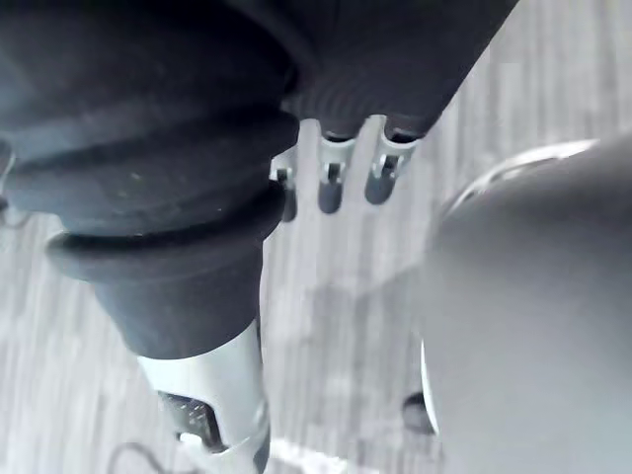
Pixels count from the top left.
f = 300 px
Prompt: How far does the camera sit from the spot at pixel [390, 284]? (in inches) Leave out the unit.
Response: 24.0

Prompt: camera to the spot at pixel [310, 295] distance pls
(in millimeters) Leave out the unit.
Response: 660

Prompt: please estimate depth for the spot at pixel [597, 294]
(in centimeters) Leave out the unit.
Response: 10.0

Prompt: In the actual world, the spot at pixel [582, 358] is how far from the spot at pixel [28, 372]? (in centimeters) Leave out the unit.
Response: 124.9

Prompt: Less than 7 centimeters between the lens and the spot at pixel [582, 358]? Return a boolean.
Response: False

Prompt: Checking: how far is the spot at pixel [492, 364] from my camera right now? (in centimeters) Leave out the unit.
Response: 12.7

